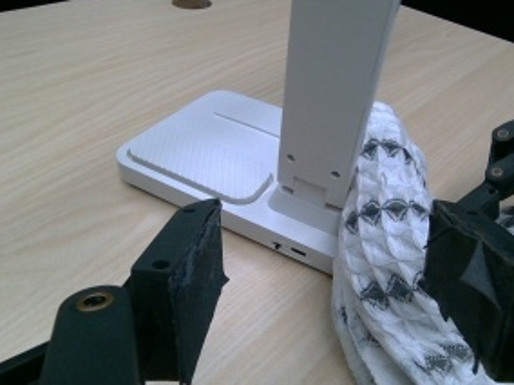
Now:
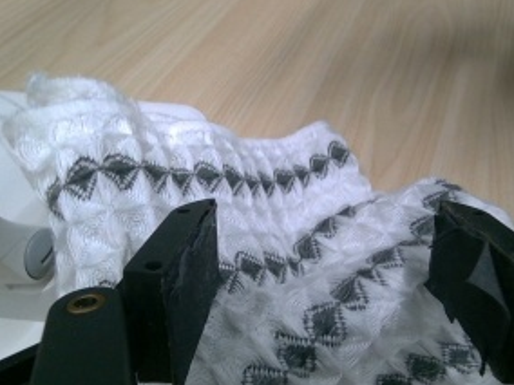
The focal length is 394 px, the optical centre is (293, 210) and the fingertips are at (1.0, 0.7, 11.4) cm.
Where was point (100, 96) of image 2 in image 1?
[386, 111]
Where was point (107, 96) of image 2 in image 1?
[389, 112]
